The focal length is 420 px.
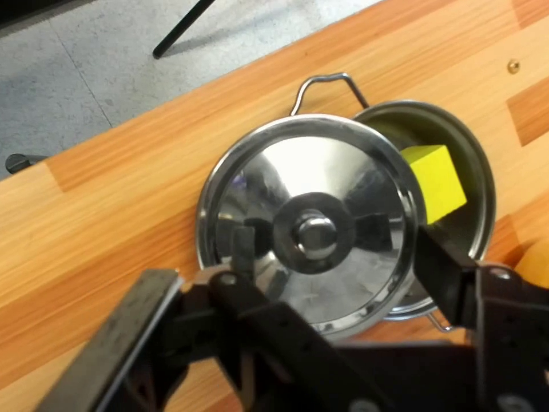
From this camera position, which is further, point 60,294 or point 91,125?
point 91,125

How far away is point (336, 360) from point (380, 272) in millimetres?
104

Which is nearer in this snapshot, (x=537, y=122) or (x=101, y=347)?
(x=101, y=347)

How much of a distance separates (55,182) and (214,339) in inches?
4.37

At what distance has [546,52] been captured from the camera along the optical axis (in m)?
0.243

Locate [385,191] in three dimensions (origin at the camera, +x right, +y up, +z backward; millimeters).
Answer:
(46, 6, -174)

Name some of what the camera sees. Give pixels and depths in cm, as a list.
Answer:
- pot (481, 172): 19.7 cm
- lid (365, 154): 17.1 cm

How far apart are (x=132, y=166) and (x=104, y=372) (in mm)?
121

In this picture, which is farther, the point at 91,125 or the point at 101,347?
the point at 91,125

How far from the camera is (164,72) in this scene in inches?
29.07

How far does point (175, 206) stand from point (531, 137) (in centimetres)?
20.6

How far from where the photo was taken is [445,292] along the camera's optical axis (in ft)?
0.450

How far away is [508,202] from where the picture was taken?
0.801 ft

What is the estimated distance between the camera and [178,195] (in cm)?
19.4

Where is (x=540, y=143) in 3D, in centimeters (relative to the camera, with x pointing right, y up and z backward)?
(15.6, 3.7, -24.7)

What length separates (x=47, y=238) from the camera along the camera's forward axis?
0.180 m

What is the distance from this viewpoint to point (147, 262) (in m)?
0.192

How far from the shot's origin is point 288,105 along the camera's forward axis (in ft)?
0.671
